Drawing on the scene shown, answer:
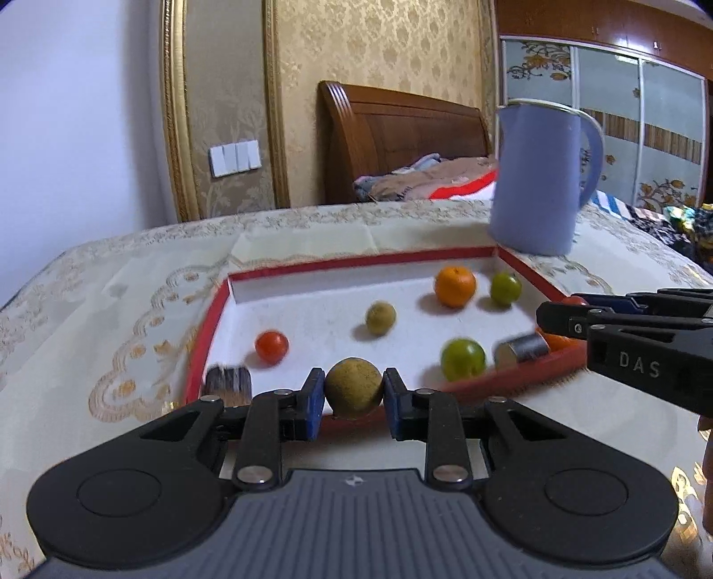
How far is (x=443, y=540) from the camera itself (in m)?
0.04

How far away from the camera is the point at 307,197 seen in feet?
4.05

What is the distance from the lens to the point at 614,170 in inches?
96.43

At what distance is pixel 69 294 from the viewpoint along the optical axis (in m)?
0.38

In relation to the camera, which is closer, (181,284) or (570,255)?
(181,284)

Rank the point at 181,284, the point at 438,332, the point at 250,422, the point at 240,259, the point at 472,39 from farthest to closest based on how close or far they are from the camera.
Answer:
the point at 472,39 > the point at 240,259 > the point at 181,284 > the point at 438,332 > the point at 250,422

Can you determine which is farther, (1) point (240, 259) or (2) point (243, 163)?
(2) point (243, 163)

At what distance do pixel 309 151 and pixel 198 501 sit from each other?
1280mm

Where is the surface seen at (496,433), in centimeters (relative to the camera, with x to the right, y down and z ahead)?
(3.8, 3.7, 7.9)

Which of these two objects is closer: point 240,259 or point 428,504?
point 428,504

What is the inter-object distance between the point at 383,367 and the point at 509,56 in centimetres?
395.8

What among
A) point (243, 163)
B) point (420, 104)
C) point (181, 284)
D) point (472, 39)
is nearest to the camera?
point (181, 284)

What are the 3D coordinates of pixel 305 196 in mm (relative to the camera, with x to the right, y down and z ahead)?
(-181, -383, 1227)

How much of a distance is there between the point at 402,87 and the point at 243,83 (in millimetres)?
1016

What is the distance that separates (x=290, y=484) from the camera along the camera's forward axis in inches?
2.24

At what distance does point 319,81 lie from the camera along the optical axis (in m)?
1.11

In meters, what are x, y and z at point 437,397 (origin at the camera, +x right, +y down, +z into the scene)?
(0.027, 0.032, 0.101)

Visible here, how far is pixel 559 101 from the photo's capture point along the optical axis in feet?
8.29

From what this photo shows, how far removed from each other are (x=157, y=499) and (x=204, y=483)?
0.01 meters

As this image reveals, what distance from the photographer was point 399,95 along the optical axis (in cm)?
142.5

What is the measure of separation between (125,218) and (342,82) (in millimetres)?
1005

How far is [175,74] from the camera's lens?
2.122 feet

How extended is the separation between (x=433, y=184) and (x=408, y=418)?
121.6 cm
